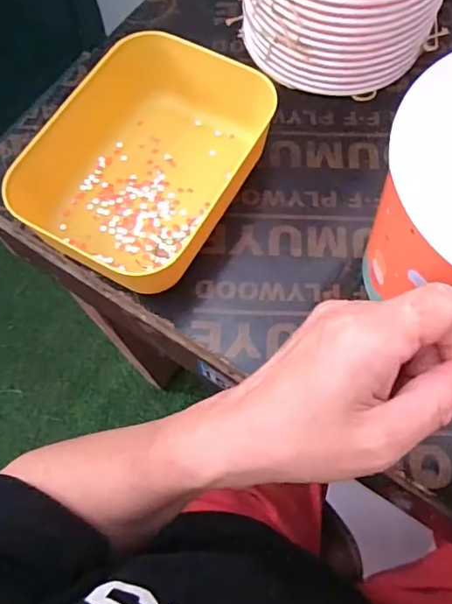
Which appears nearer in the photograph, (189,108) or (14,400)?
(189,108)

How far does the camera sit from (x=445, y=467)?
328mm

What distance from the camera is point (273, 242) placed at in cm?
39.2

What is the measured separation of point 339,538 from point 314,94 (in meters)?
0.501

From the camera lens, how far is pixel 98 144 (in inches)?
16.59

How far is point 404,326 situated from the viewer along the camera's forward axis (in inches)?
7.78

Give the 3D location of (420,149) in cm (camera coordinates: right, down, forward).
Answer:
(10.1, -8.0, 26.4)

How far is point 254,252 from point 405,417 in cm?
21.2

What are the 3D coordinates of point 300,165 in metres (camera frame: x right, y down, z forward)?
(0.062, -0.115, 0.424)

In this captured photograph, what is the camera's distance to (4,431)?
1168mm

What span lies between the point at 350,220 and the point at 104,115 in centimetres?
21.7

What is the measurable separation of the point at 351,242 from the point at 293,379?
0.700ft

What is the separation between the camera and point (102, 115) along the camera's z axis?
41.1 cm

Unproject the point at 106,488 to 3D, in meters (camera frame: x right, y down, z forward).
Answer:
(-0.067, 0.104, 0.279)

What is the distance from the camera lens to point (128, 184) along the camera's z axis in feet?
1.359

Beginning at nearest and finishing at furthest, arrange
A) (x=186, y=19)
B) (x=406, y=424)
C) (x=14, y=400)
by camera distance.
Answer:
(x=406, y=424) → (x=186, y=19) → (x=14, y=400)

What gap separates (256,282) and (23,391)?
38.96 inches

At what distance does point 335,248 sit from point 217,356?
0.127 meters

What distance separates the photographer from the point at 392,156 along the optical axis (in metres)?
0.260

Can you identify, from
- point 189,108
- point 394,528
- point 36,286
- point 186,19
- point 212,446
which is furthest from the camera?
point 36,286

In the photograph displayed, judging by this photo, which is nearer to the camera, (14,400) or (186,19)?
(186,19)

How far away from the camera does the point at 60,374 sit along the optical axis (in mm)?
1198

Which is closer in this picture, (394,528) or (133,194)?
(133,194)
